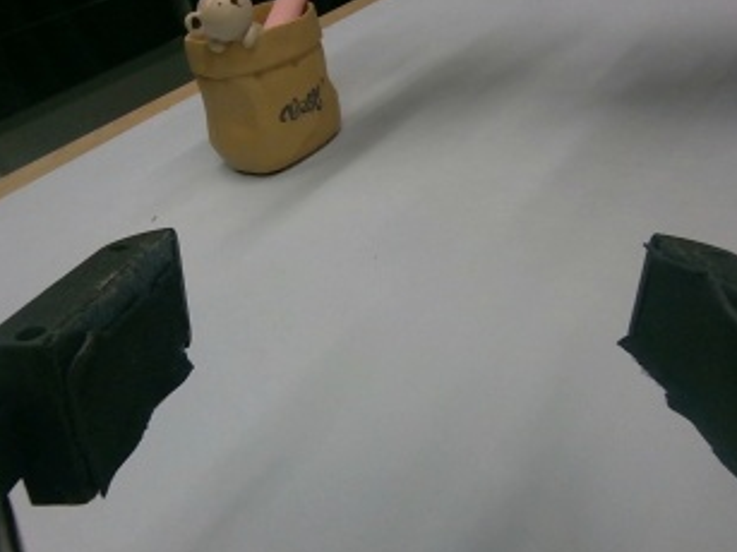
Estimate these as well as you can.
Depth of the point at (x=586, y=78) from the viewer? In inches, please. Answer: 13.4
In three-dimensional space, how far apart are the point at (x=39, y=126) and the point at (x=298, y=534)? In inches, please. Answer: 68.2
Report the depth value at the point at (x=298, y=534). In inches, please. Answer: 5.9
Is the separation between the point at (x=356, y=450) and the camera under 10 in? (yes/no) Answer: yes
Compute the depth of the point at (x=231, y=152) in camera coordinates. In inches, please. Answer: 12.2
